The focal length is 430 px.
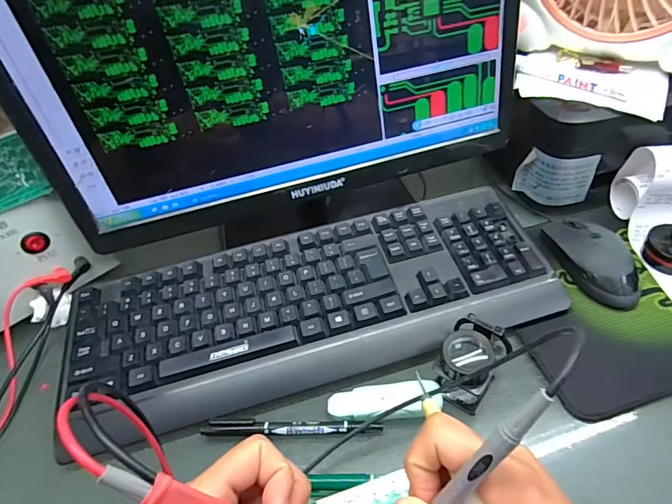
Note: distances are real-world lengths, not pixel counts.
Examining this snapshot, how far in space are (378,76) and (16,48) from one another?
281mm

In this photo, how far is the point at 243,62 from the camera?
1.208ft

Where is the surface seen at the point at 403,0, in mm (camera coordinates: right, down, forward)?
(59, -215, 367)

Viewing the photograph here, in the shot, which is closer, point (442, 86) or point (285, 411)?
point (285, 411)

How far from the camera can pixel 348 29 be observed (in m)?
0.372

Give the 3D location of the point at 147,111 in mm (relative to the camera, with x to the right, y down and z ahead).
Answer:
(-156, -117, 374)

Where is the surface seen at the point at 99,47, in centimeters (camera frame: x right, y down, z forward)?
(-17.7, -15.4, 34.0)

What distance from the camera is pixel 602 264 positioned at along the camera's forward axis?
38.4 cm

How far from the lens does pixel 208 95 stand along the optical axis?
0.377 meters

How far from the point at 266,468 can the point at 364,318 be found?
0.174 meters

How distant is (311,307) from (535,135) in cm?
29.4

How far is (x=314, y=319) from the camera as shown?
0.379 metres

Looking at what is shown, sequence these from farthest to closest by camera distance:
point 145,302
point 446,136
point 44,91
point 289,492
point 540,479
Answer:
1. point 446,136
2. point 145,302
3. point 44,91
4. point 289,492
5. point 540,479

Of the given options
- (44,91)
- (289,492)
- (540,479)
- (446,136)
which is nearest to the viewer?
(540,479)

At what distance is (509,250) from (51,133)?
1.338ft

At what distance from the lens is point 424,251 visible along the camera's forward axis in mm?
418

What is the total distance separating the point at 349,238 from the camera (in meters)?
0.435

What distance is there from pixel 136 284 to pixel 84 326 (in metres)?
0.055

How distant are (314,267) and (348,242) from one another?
0.145 ft

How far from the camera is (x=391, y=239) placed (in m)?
0.428

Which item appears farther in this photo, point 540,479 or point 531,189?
point 531,189

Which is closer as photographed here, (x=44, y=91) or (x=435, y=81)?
(x=44, y=91)

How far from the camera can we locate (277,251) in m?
0.431
